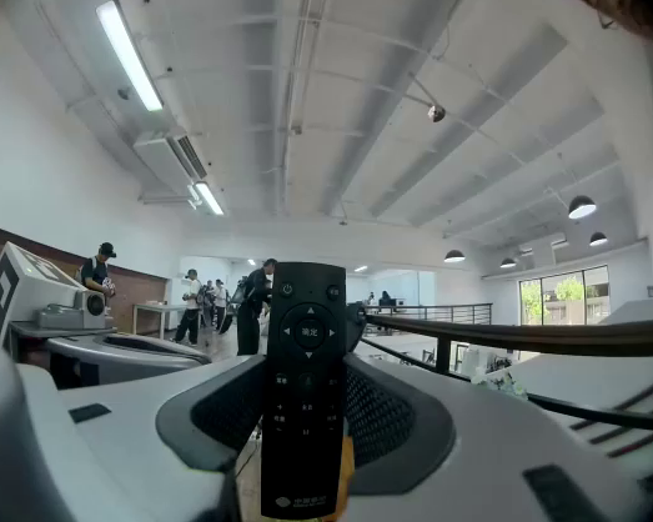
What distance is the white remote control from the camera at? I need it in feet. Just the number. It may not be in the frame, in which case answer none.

none

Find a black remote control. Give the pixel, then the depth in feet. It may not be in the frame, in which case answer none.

(302,384), 0.3 ft

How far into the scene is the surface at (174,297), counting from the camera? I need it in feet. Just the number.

12.5

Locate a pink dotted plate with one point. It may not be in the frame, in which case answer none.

none

